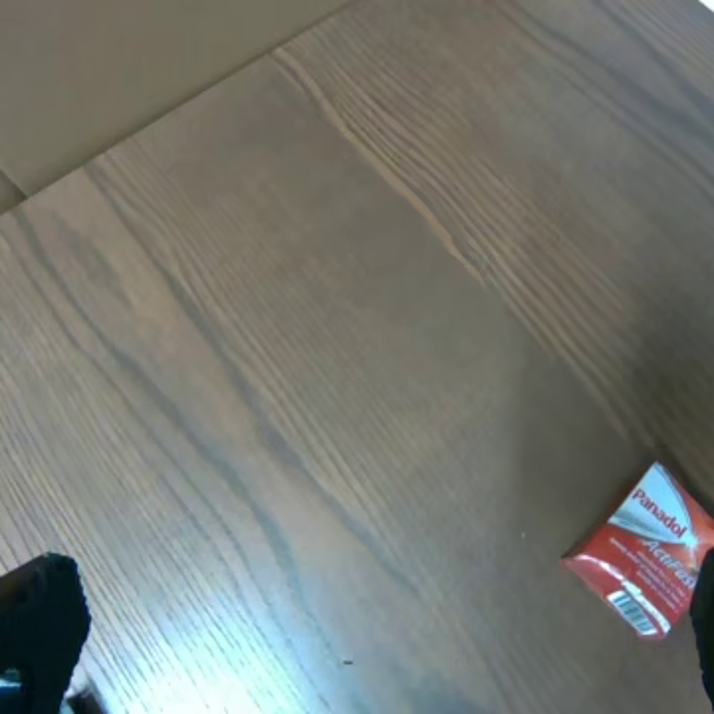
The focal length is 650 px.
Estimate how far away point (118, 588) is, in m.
0.428
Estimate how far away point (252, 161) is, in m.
0.540
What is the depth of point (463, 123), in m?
0.550
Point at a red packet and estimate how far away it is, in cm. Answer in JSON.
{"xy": [639, 558], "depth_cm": 39.5}
